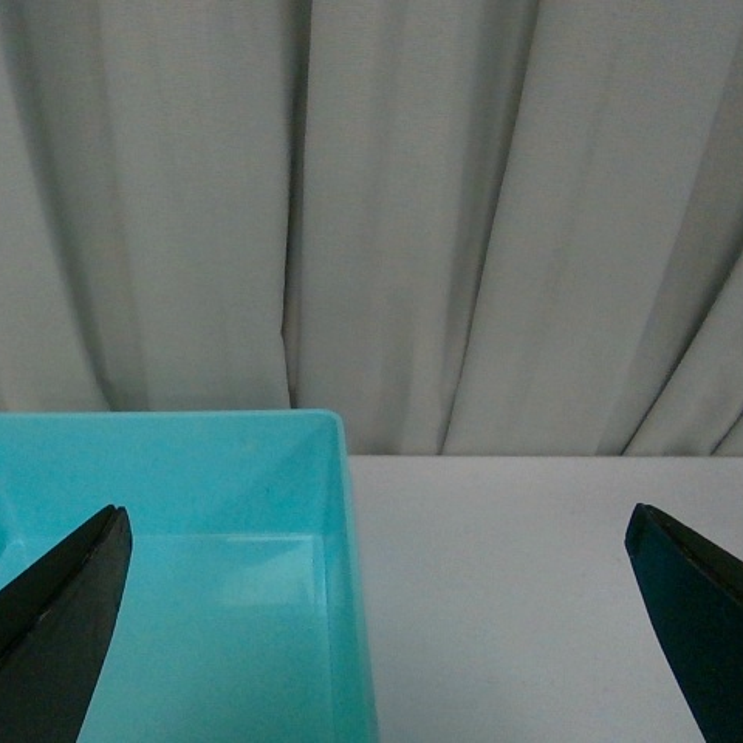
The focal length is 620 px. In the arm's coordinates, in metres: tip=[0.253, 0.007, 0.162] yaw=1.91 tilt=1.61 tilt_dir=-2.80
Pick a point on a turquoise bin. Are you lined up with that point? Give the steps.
Turquoise bin: at (240, 641)
Going straight down, the gripper lands: below the picture
Offset right in the picture ≈ -0.047 m
Offset up in the picture ≈ 0.173 m
Picture right, in the arm's axes = (cos(yaw), sin(yaw)) = (cos(1.91), sin(1.91)) = (-0.333, 0.943)
Picture up, in the arm's axes = (-sin(yaw), cos(yaw)) = (-0.943, -0.333)
Move = offset right * picture right + offset up * picture up = -0.047 * (-0.333, 0.943) + 0.173 * (-0.943, -0.333) = (-0.147, -0.102) m
Target = tip + move = (0.253, 0.007) + (-0.147, -0.102) = (0.106, -0.095) m
Length of the move = sqrt((-0.147)^2 + (-0.102)^2) = 0.179 m
Lined up (within 0.02 m)? 0.179 >= 0.02, so no
